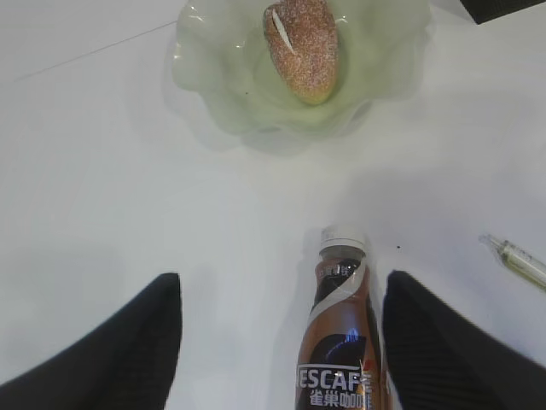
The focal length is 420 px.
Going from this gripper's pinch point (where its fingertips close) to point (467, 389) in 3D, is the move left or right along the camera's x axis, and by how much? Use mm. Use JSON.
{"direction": "right", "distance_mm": 31}

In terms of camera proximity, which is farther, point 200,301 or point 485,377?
point 200,301

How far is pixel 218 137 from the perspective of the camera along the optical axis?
0.39m

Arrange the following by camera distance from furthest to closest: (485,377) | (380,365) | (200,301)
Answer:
(200,301), (380,365), (485,377)

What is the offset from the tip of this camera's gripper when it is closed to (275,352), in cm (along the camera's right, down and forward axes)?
(-0.1, 8.4, 18.3)

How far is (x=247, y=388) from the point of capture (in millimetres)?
297

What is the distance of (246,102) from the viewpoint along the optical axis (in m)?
0.40

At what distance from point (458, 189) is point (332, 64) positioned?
14.2 cm

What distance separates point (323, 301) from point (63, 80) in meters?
0.37

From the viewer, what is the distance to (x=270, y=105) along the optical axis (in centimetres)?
39.3

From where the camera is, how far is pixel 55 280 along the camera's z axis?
0.36 meters

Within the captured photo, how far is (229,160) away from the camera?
378 mm

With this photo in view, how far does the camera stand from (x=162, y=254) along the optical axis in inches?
13.82

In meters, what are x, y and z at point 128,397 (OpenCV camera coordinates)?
(-0.028, 0.039, 0.081)

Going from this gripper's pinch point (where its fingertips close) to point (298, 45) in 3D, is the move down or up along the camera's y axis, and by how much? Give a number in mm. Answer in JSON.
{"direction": "up", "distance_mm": 151}

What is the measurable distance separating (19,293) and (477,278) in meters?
0.37

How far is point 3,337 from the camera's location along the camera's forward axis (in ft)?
1.13

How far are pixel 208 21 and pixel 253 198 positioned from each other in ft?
0.58

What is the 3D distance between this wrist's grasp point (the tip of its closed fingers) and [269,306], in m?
0.20

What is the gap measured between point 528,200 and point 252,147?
22.3 centimetres

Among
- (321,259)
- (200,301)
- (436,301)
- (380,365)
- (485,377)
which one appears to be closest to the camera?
(485,377)

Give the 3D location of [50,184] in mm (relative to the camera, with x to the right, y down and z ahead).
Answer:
(-212, -6, 401)

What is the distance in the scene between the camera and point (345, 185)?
1.142 ft

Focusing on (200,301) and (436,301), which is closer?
(436,301)

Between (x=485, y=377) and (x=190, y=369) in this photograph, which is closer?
(x=485, y=377)

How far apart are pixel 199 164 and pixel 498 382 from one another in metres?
0.34

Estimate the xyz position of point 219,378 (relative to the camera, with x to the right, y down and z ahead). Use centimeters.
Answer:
(-3.9, 13.4, 30.3)
